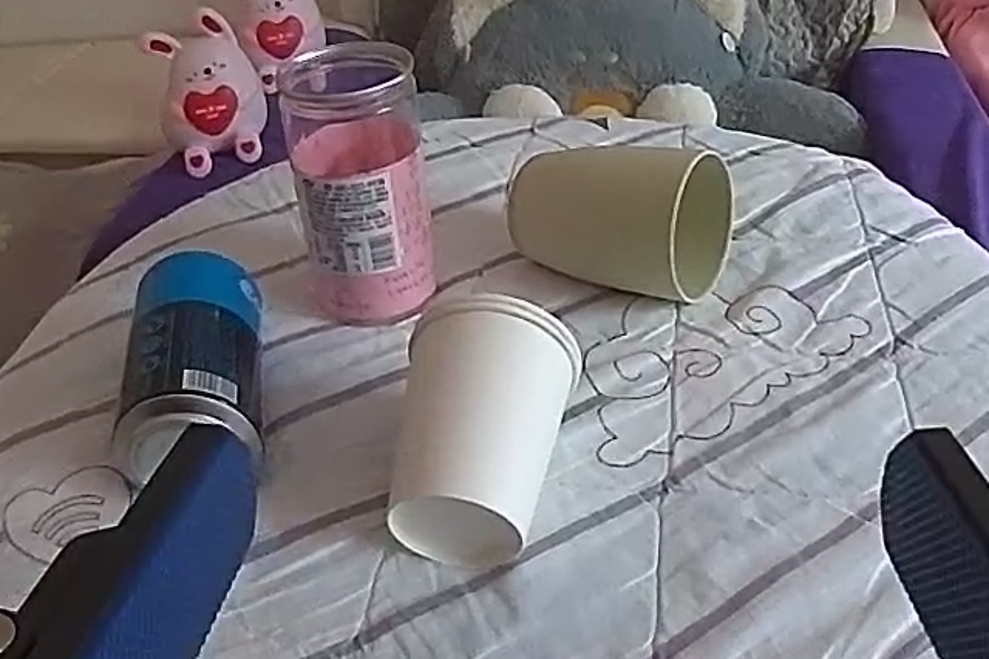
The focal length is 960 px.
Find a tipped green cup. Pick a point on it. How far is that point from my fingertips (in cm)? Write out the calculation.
Where the fingertips would meet: at (571, 455), depth ≈ 12.9 cm
Tipped green cup: at (621, 220), depth ≈ 47.6 cm
Ahead = object depth - fingertip depth = 47.6 - 12.9 = 34.7 cm
Right of the fingertips ≈ 2.8 cm
Down from the fingertips ≈ -2.3 cm
Total distance = sqrt(ahead^2 + right^2 + down^2) = sqrt(34.7^2 + 2.8^2 + (-2.3)^2) = 34.9 cm
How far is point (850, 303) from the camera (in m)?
0.489
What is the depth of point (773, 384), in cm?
43.9
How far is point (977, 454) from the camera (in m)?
0.385
